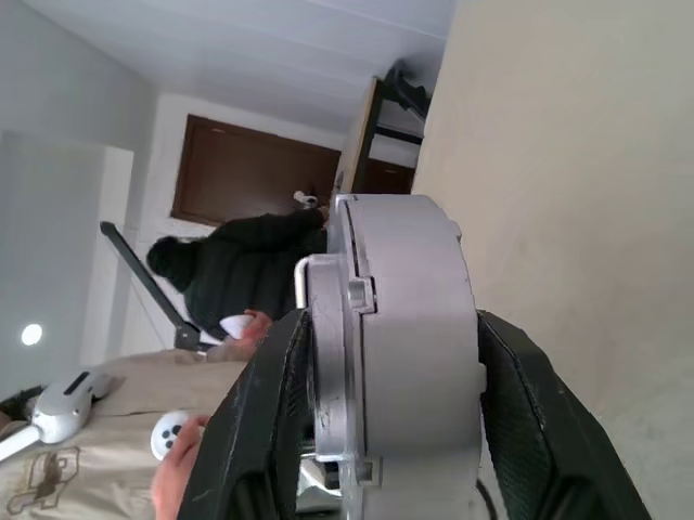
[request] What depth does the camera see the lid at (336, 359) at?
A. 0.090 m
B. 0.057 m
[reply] A
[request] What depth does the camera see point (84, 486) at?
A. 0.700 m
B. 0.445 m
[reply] A
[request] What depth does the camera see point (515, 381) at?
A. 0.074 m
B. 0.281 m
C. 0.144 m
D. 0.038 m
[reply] A
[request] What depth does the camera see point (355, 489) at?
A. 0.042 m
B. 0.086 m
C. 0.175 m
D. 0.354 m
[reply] B
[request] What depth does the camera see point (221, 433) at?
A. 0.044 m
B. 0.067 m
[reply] B
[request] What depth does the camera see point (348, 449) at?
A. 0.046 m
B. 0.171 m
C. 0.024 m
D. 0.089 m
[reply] D
